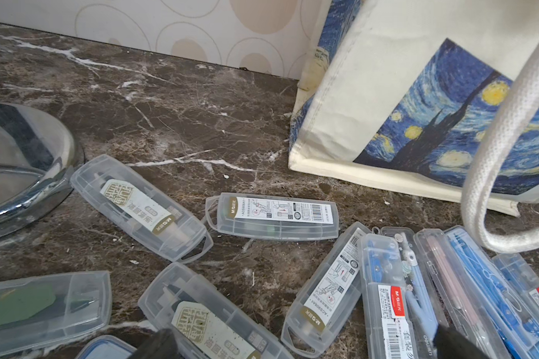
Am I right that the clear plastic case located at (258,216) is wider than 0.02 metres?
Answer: Yep
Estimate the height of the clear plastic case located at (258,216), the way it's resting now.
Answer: ~0.019 metres
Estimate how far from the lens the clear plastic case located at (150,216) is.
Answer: ~0.230 metres
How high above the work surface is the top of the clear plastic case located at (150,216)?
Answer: ~0.020 metres
